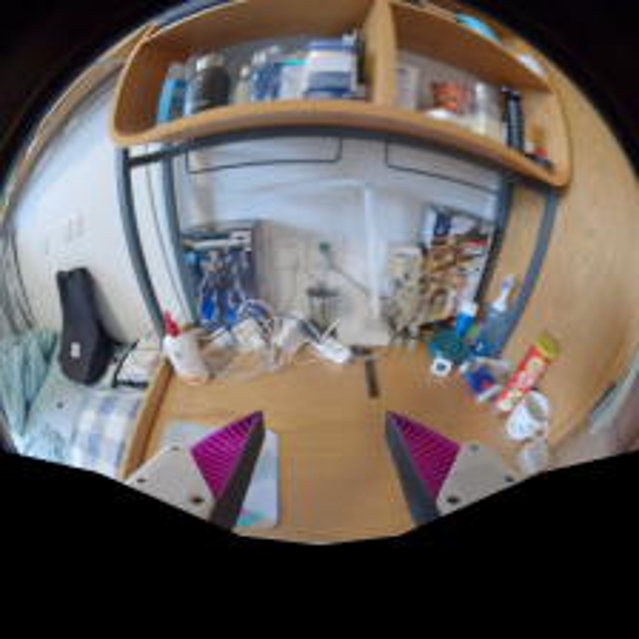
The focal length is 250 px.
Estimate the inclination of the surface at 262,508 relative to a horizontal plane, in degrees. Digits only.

1

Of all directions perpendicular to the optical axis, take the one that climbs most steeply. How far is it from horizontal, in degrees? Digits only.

52

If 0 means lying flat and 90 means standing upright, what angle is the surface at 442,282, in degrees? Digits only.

88

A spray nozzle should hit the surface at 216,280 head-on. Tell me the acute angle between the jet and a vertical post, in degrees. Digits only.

90

